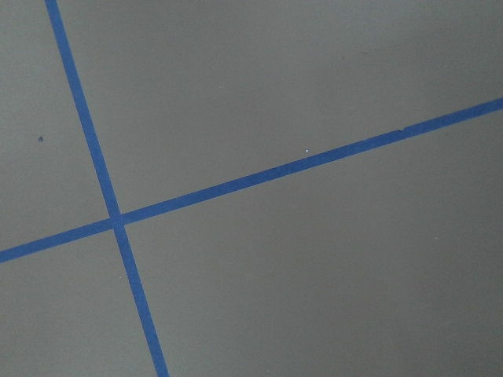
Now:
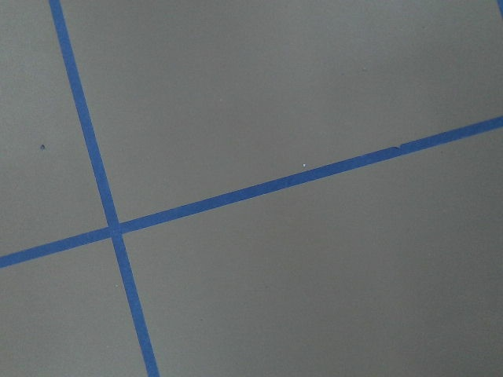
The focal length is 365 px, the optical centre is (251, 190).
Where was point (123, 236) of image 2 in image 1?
[125, 226]
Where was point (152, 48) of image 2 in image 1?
[149, 35]
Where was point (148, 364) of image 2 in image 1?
[154, 355]
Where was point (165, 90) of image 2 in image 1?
[164, 78]
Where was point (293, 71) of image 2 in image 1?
[293, 56]
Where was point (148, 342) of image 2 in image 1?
[154, 333]
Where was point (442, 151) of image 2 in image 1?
[446, 134]
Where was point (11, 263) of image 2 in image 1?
[13, 257]
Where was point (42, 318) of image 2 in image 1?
[45, 312]
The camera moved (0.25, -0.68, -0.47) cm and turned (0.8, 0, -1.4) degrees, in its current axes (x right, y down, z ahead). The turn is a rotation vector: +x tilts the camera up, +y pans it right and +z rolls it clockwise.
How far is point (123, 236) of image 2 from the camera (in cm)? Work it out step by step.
Match in image 1: (125, 226)
Lens distortion: small
Corrected for the turn = (125, 226) rotated by (-0.8, 0, 1.4) degrees = (124, 228)
Shift in y = 228 - 236 = -8 px, too small to triangulate
Depth by eye ~ 33.5 cm
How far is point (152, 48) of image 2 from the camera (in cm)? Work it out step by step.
Match in image 1: (149, 35)
Lens distortion: small
Corrected for the turn = (149, 35) rotated by (-0.8, 0, 1.4) degrees = (153, 39)
Shift in y = 39 - 48 = -9 px, too small to triangulate
Depth by eye ~ 33.9 cm
